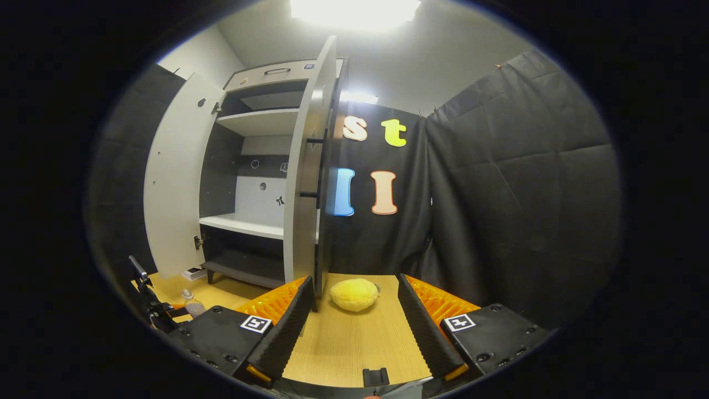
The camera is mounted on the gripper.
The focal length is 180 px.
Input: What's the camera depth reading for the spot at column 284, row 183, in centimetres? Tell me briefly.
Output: Close to 81.9 centimetres.
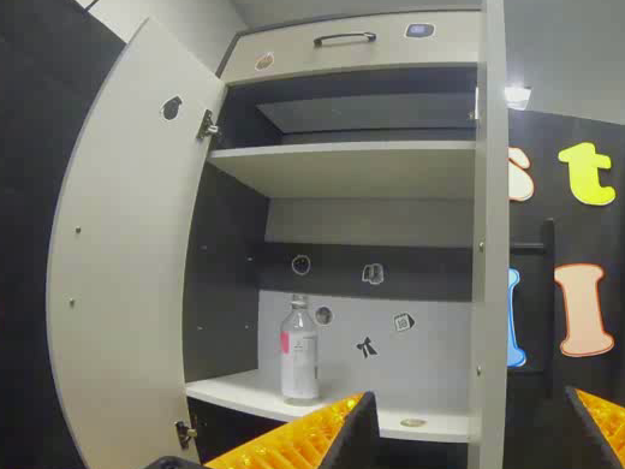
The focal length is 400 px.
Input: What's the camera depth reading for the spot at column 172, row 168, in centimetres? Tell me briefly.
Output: Close to 63.5 centimetres.
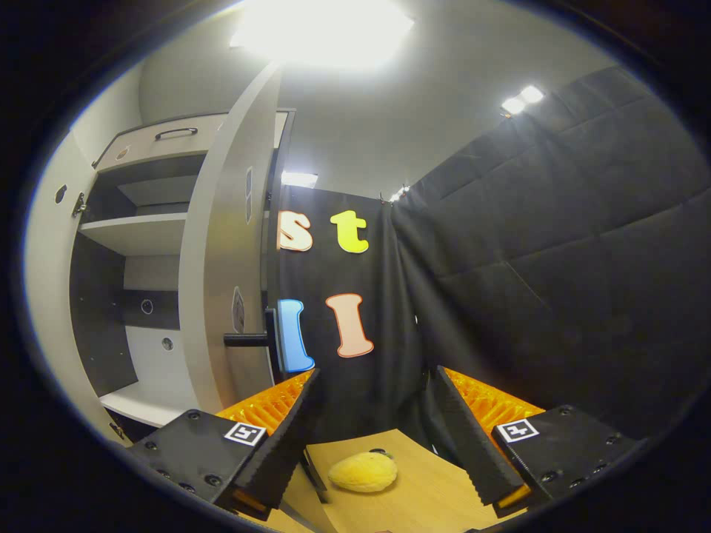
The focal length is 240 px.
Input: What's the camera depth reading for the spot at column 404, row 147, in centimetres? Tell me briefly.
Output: Close to 156.3 centimetres.
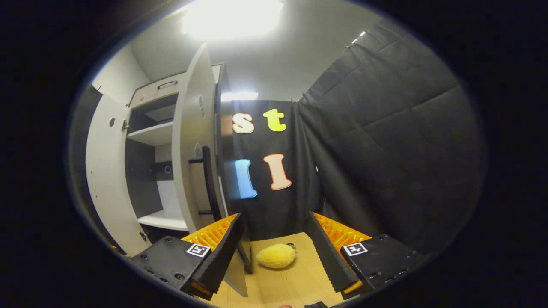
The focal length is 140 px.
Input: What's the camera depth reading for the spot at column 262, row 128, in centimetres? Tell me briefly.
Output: Close to 106.6 centimetres.
